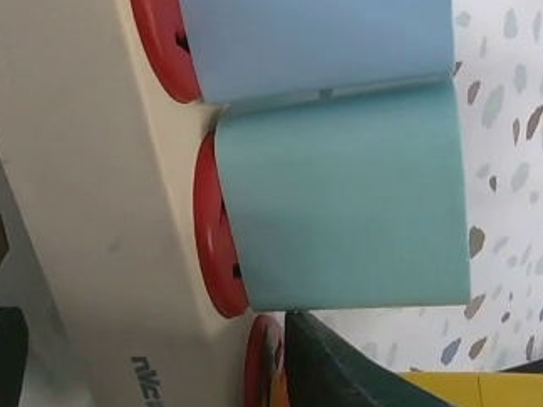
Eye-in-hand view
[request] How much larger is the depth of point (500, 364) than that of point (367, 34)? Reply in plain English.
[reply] by 0.289m
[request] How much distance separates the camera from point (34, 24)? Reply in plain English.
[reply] The camera is 0.093m from point (34, 24).
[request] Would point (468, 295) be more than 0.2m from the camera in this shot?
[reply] no
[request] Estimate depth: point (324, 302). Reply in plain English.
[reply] Its depth is about 0.124m.
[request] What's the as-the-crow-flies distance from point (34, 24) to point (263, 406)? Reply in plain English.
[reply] The distance is about 0.085m.
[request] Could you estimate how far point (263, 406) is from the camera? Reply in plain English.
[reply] Somewhere near 0.132m.
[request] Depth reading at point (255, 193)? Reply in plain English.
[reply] Approximately 0.117m.
